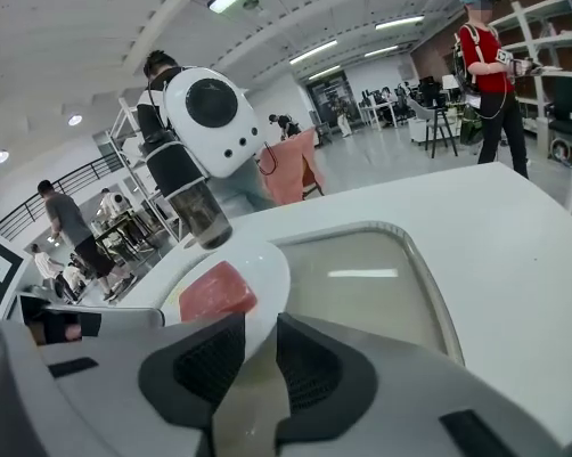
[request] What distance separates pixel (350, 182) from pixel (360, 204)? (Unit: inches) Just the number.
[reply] 83.4
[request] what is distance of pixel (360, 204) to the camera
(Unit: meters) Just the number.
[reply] 0.270
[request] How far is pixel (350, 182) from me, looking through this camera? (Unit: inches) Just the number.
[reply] 85.9
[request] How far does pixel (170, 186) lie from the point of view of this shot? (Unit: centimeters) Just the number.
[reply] 26.7
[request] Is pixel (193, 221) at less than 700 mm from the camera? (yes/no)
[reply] yes
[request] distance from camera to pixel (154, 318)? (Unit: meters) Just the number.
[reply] 0.115
